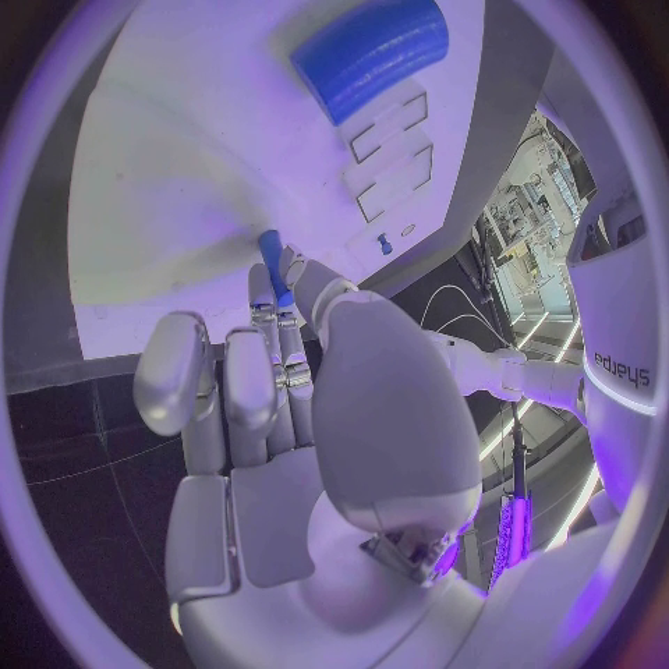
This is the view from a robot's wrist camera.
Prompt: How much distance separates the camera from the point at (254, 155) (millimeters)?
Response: 78 millimeters.

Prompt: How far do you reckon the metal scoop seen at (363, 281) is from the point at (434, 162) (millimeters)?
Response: Metal scoop not found.

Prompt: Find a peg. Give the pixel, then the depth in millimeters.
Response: (272, 258), 124 millimeters

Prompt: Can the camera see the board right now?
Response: Yes.

